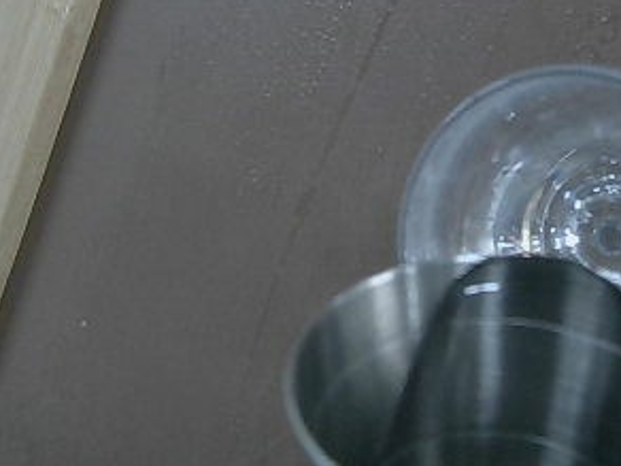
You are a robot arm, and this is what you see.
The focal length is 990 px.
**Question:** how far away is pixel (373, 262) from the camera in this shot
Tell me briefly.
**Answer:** It's about 0.391 meters away.

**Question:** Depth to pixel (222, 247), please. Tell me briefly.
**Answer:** It's about 0.415 meters away.

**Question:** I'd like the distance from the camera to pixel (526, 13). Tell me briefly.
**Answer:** Depth: 0.368 meters.

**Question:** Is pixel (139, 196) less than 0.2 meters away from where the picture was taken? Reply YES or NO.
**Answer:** NO

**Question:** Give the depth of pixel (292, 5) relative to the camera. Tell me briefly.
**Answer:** Approximately 0.404 meters.

